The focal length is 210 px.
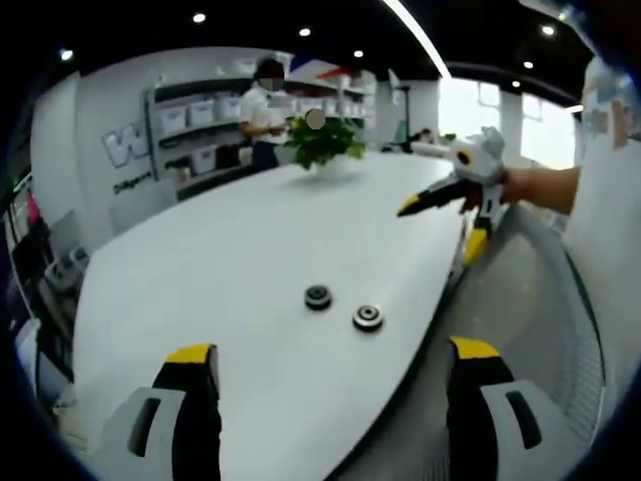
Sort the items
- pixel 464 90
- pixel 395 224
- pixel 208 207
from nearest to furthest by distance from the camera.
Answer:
pixel 395 224 → pixel 208 207 → pixel 464 90

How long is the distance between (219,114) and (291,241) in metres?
2.087

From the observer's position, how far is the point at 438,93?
134.02 inches

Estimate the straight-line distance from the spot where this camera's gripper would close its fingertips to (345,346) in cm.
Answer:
16.5

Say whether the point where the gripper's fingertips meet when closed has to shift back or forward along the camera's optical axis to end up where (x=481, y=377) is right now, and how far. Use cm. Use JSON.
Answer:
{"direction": "back", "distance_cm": 5.8}

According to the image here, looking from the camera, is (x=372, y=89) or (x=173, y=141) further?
(x=372, y=89)

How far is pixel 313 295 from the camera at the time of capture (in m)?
0.322

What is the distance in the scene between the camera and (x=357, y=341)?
26.7 cm

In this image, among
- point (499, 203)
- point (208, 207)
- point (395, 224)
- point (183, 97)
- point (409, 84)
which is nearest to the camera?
point (499, 203)

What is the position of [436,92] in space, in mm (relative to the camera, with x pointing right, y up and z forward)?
(2459, 3485, 3417)

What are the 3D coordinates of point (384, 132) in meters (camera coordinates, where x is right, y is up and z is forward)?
(1.277, 2.571, 4.207)

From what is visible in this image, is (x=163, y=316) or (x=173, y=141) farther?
(x=173, y=141)

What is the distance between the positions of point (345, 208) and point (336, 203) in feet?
0.172

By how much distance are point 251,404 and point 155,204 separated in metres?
1.244

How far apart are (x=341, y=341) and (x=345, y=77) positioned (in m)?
3.914

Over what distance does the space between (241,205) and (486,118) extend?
16.834 ft

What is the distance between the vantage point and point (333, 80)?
2794 mm

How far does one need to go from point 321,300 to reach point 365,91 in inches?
173.14

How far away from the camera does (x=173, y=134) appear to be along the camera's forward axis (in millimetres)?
1426

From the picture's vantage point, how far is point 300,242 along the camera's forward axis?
501 millimetres

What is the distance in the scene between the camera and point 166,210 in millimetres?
887

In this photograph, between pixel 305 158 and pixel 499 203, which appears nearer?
pixel 499 203

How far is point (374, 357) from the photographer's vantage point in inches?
9.57

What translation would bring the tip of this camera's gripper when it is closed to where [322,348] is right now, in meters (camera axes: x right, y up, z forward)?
(-0.011, -0.077, 0.146)

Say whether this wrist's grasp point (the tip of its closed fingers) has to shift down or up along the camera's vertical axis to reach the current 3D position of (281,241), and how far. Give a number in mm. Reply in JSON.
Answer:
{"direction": "up", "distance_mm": 72}

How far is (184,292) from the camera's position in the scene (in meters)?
0.361

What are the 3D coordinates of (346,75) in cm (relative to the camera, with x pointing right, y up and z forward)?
(31.6, 292.6, 277.5)
